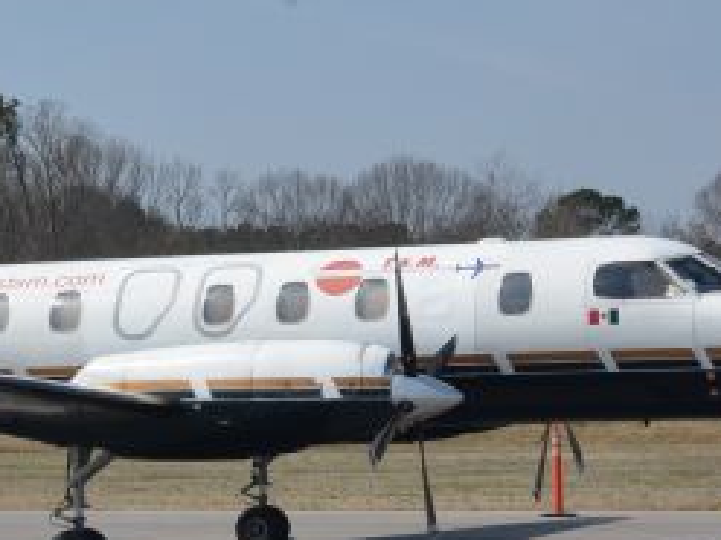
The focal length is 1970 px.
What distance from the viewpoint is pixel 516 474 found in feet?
120

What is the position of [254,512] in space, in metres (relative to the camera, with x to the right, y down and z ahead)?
(-1.18, 2.70, 21.88)

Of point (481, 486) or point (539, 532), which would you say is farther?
point (481, 486)

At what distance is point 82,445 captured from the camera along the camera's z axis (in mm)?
19644

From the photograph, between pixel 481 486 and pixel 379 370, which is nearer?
pixel 379 370

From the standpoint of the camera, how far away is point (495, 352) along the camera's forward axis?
20266mm

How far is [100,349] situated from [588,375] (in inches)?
205

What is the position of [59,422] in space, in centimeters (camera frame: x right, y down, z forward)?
(-297, 151, 1933)

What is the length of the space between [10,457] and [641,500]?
61.1 feet

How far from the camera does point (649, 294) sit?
20.2 meters

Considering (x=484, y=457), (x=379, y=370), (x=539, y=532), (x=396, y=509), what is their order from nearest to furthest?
(x=379, y=370) < (x=539, y=532) < (x=396, y=509) < (x=484, y=457)

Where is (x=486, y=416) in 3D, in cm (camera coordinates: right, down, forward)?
(131, 153, 2070)

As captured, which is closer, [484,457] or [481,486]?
[481,486]

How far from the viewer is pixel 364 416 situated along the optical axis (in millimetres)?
18687

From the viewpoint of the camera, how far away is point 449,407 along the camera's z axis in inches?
750

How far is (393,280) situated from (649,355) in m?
2.68

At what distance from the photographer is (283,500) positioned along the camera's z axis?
31.0 meters

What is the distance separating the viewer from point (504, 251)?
20994mm

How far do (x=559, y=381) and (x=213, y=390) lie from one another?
368 centimetres

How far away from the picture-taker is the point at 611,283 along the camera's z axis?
799 inches

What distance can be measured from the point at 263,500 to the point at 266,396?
135 inches

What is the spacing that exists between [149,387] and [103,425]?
0.64m

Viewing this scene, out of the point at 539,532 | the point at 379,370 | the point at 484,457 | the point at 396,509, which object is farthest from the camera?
the point at 484,457
